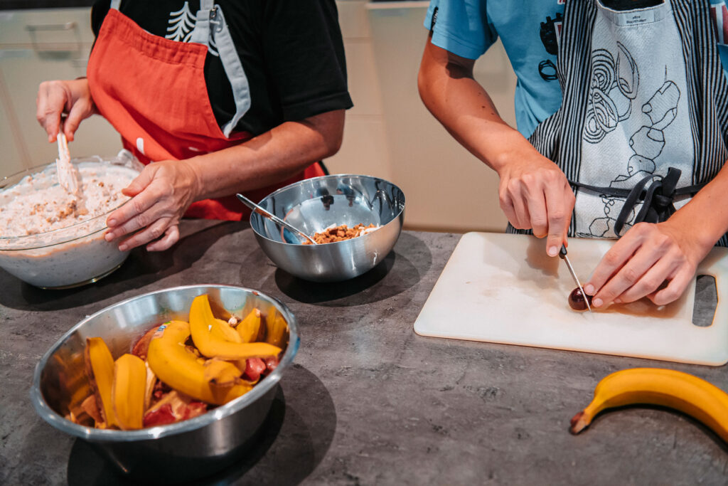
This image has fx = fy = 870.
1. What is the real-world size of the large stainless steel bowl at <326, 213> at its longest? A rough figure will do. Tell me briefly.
Approximately 22 centimeters.
